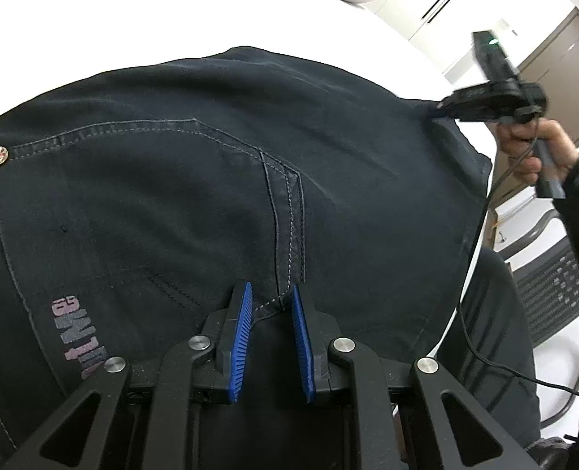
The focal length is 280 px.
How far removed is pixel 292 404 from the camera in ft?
0.33

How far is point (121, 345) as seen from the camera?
8.2 centimetres

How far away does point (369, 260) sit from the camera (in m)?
0.15

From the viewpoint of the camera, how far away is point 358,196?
0.17 m

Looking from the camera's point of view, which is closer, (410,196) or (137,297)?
(137,297)

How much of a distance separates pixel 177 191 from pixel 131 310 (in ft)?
0.18

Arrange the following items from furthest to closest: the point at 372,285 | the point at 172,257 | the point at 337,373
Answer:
1. the point at 372,285
2. the point at 172,257
3. the point at 337,373

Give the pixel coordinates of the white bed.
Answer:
(135, 13)

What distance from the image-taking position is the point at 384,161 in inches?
7.58

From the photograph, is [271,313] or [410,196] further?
[410,196]

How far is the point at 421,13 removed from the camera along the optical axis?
1.31 metres

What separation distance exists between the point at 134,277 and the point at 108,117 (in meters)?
0.08

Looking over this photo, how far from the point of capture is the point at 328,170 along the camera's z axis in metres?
0.16

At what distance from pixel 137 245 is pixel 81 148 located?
0.178 feet

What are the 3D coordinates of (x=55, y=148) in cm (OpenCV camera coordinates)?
(-10.5, -3.8, 8.6)

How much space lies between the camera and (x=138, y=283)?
0.309ft

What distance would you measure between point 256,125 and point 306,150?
0.112ft

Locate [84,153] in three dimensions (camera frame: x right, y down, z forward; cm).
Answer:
(-9.1, -3.6, 9.3)
